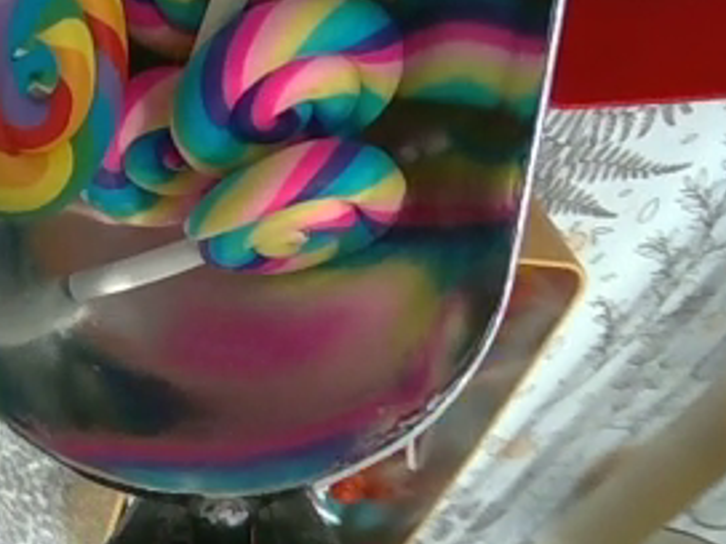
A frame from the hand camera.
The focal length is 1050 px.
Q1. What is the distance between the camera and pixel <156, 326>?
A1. 10.2 centimetres.

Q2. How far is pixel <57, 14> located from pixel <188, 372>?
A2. 3.7 centimetres.

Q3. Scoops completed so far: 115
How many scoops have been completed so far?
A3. 115 scoops

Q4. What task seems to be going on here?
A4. Scooping up candy

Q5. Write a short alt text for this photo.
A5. Colourful swirl lollipops on a shiny metal scoop

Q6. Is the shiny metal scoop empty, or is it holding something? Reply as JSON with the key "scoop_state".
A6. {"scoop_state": "holding something"}

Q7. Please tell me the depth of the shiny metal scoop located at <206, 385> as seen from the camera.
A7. 10.5 centimetres.

